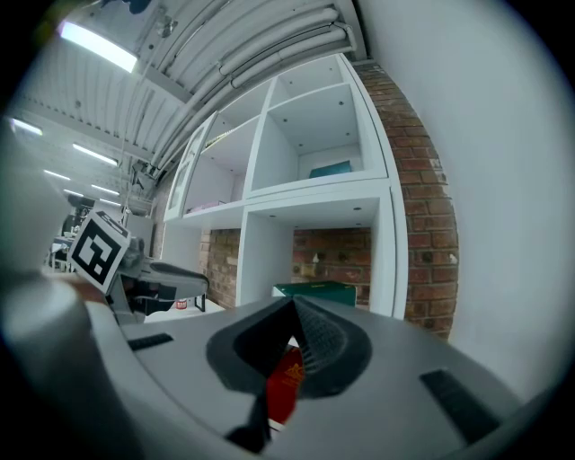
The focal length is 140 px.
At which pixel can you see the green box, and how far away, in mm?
[314, 290], 242 mm

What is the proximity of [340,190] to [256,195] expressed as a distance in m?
0.177

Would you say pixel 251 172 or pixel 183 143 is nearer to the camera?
pixel 251 172

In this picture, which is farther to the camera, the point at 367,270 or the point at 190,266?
the point at 190,266

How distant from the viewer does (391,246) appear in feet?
0.510

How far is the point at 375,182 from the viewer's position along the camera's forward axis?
181 mm

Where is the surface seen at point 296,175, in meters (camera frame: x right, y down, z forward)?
(0.030, -0.217, 0.535)

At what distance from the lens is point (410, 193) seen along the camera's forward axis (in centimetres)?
39.1

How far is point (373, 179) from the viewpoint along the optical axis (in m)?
0.185

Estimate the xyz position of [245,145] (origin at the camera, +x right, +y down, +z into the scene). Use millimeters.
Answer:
(-184, -351, 504)

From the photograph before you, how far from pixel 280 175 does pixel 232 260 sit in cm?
56.7

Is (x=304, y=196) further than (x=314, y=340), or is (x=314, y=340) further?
(x=304, y=196)

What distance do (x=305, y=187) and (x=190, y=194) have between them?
55.9 centimetres

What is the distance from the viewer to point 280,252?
40.7 cm

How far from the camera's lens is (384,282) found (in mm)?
150

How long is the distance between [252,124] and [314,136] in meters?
0.228

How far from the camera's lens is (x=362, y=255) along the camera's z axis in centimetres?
44.1

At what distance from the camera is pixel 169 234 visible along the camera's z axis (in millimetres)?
641
